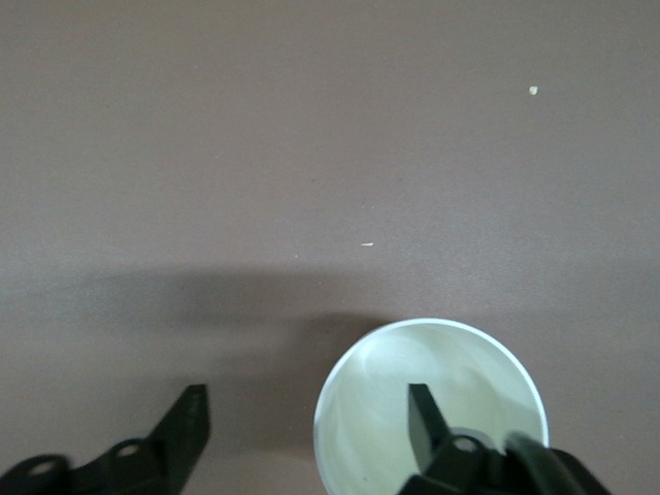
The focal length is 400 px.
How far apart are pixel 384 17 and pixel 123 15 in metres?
0.153

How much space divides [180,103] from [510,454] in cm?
22.8

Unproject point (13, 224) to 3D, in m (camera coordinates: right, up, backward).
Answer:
(-0.180, 0.014, -0.223)

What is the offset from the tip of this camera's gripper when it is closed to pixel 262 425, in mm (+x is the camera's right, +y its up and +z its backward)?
(-26, -33, -45)

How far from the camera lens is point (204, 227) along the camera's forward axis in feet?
0.721

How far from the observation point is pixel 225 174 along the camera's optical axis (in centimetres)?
22.2

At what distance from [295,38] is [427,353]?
0.621ft

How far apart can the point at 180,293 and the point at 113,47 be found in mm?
150

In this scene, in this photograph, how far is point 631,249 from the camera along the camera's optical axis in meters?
0.211

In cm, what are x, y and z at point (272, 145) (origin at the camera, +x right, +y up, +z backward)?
(-3.3, 5.8, -22.3)

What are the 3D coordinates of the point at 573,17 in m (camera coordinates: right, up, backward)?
(0.137, 0.132, -0.224)

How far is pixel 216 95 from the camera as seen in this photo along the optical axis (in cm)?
22.7

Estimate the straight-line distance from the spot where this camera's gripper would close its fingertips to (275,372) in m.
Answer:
0.051

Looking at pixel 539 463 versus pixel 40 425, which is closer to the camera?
pixel 539 463

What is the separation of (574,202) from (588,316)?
61 mm

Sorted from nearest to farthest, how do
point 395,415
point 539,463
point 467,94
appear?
point 539,463, point 395,415, point 467,94

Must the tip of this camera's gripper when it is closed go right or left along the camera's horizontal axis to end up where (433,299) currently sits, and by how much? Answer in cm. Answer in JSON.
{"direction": "right", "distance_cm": 6.4}

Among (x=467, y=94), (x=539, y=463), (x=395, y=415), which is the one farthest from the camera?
(x=467, y=94)

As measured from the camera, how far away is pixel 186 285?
0.217 metres

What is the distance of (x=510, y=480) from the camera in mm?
100

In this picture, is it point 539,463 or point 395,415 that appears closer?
point 539,463

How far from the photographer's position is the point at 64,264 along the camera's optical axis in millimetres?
220

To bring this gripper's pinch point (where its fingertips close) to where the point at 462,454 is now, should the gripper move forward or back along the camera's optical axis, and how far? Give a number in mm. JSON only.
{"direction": "back", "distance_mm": 61}

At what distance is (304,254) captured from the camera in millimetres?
216

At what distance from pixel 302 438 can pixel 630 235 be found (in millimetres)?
205

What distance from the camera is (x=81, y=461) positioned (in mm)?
210
